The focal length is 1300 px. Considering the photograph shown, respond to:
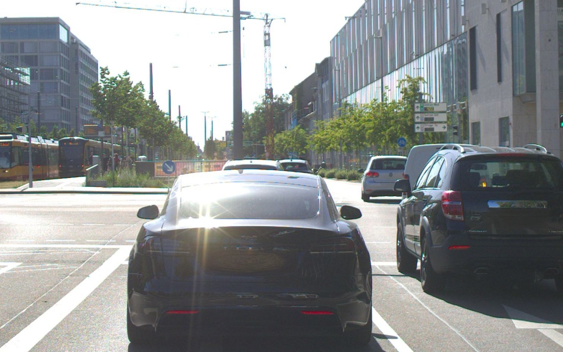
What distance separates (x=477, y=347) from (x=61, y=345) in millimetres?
3462

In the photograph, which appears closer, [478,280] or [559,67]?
[478,280]

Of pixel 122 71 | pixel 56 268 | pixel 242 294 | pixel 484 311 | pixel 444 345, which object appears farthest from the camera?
pixel 122 71

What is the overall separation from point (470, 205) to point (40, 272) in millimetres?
6172

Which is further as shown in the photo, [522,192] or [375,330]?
[522,192]

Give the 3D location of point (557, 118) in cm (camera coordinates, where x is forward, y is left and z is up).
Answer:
(6026, -1274, 266)

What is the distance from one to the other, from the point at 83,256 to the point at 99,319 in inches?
296

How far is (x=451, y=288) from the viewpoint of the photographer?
14.7 m

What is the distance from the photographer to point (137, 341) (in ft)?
33.3

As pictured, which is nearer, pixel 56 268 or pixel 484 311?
pixel 484 311

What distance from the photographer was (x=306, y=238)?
9.50 metres

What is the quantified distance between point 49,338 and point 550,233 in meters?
5.75

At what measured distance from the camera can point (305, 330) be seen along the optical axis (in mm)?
9431

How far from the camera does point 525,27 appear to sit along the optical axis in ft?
217

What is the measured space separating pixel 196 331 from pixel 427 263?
27.2 feet

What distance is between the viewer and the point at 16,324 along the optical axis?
12.1 meters

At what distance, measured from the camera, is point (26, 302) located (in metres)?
13.9

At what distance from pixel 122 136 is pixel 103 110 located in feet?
5.67

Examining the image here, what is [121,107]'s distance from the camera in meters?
66.8

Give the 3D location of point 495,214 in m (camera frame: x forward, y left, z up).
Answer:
(14.10, -2.31, -0.41)

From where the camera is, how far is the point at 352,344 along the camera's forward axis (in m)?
9.77

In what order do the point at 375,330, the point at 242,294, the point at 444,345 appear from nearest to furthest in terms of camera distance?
the point at 242,294, the point at 375,330, the point at 444,345

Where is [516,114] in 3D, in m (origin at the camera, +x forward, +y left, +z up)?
(67.85, -12.22, 3.17)
